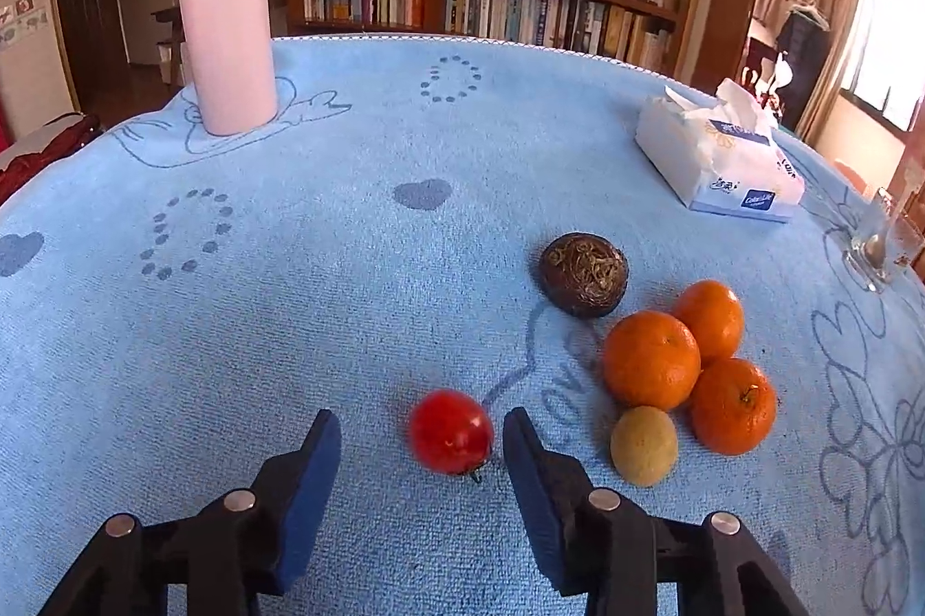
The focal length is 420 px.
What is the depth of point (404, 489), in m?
0.13
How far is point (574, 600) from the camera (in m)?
0.10
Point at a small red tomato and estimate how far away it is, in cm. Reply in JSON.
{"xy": [450, 432], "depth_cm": 12.1}
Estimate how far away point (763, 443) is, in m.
0.13
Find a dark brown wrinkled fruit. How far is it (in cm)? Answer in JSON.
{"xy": [584, 271], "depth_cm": 16.5}
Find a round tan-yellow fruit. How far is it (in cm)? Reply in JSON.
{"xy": [645, 438], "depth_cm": 12.1}
